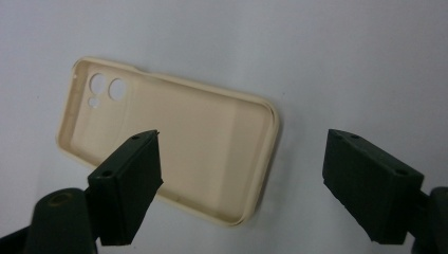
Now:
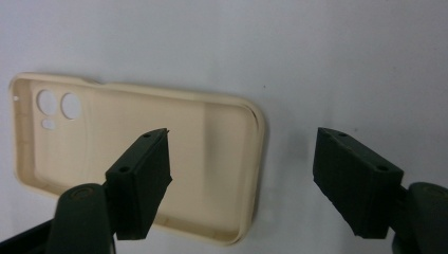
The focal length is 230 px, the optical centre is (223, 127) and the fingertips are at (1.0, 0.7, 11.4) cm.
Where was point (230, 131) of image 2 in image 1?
[249, 125]
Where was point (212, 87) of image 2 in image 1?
[240, 85]
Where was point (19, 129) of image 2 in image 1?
[69, 102]
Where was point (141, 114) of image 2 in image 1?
[174, 103]
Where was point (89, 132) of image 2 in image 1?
[127, 113]
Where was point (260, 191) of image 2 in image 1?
[267, 183]
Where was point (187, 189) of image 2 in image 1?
[202, 173]
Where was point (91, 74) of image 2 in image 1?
[142, 64]
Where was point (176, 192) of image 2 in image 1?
[192, 175]
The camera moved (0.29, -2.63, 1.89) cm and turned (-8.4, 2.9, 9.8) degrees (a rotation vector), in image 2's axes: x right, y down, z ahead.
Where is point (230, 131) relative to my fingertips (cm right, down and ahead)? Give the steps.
Match in image 1: (249, 125)
Lens distortion: small
With the camera's turn undone = (249, 125) rotated by (8.4, -2.9, -9.8) degrees = (234, 88)
Disparity in y = 88 − 131 = -43 px
Pixels from centre = 88 − 127 = -39 px
Depth = (focal length × move down − pixels from centre × move ahead) / disparity = (230 × (-2.63) − (-39) × 1.89) / (-43) = (-604.9 − (-73.71)) / (-43) = -531.19 / (-43) = 12.4 cm
Right of the camera = (x − centre x) × depth / focal length = (230 − 223) × 12.4 / 230 = 0.4 cm
Down from the camera = (y − centre y) × depth / focal length = (131 − 127) × 12.4 / 230 = 0.2 cm
From the fingertips = (right, down, depth) − fingertips = (0.4, 0.2, 12.4) − (1.0, 0.7, 11.4) = (-0.6, -0.5, 1.0) cm
Would closing now pinch that exact spot? maybe
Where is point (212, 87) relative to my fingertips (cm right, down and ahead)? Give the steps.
Match in image 1: (240, 85)
Lens distortion: small
With the camera's turn undone = (240, 85) rotated by (8.4, -2.9, -9.8) degrees = (218, 48)
Disparity in y = 48 − 87 = -39 px
Pixels from centre = 48 − 127 = -79 px
Depth = (focal length × move down − pixels from centre × move ahead) / disparity = (230 × (-2.63) − (-79) × 1.89) / (-39) = (-604.9 − (-149.31)) / (-39) = -455.59 / (-39) = 11.7 cm
Right of the camera = (x − centre x) × depth / focal length = (212 − 223) × 11.7 / 230 = -0.6 cm
Down from the camera = (y − centre y) × depth / focal length = (87 − 127) × 11.7 / 230 = -2.0 cm
From the fingertips = (right, down, depth) − fingertips = (-0.6, -2.0, 11.7) − (1.0, 0.7, 11.4) = (-1.6, -2.7, 0.3) cm
Would closing now pinch that exact spot? no
